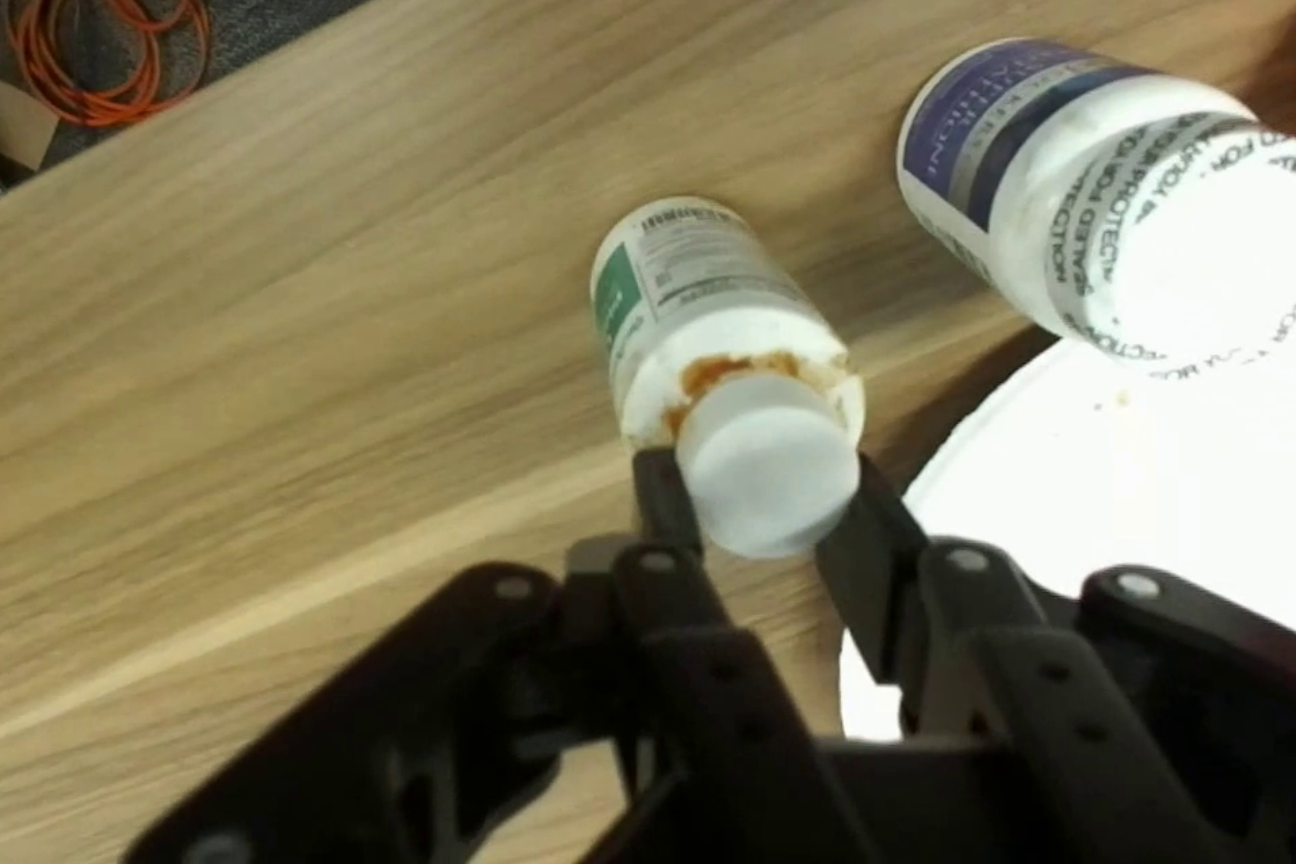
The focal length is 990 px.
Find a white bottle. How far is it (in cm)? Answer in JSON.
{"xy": [737, 385], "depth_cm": 15.7}
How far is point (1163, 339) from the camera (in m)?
0.154
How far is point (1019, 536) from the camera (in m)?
0.269
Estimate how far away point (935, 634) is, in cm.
12.1
